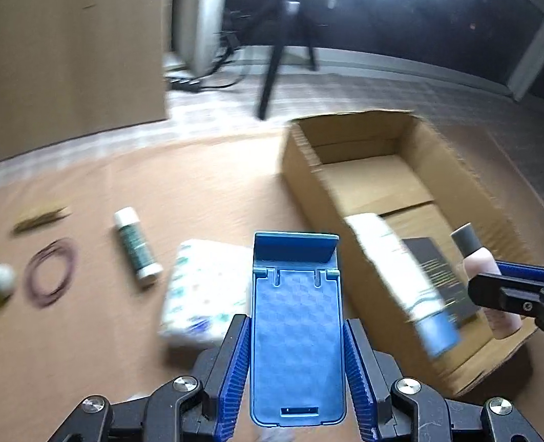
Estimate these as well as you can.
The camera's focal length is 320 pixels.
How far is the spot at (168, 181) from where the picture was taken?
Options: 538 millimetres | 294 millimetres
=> 294 millimetres
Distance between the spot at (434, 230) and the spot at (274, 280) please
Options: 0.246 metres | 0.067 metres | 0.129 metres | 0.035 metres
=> 0.246 metres
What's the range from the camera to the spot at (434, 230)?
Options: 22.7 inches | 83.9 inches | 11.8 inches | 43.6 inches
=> 11.8 inches
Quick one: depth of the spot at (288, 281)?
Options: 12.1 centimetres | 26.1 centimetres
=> 12.1 centimetres
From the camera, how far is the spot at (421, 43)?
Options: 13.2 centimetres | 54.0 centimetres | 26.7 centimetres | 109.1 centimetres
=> 54.0 centimetres
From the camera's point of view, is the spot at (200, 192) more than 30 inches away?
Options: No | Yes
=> No
